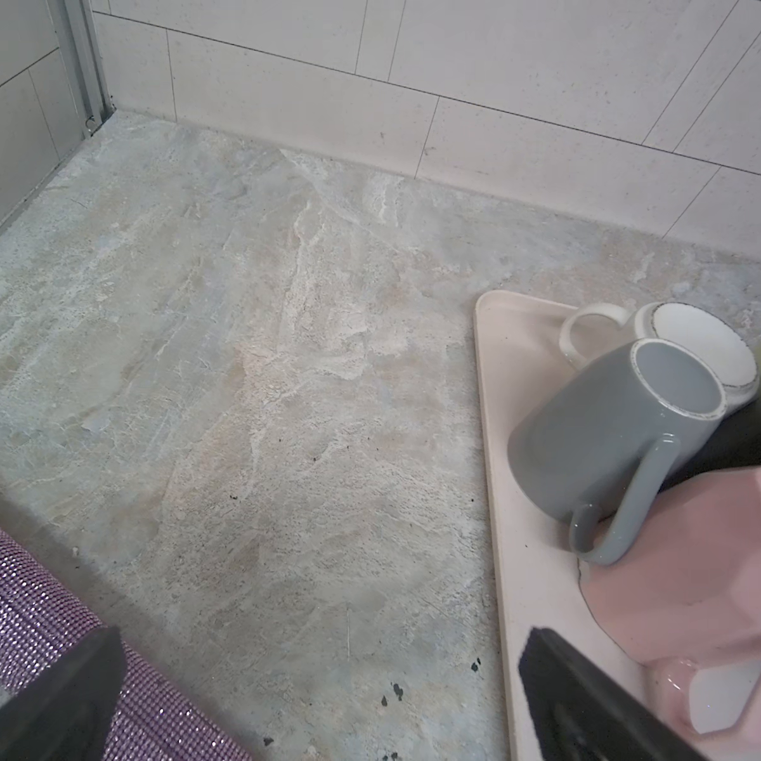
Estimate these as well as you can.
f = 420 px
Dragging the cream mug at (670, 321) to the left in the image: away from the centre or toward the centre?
toward the centre
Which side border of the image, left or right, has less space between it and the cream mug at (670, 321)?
right
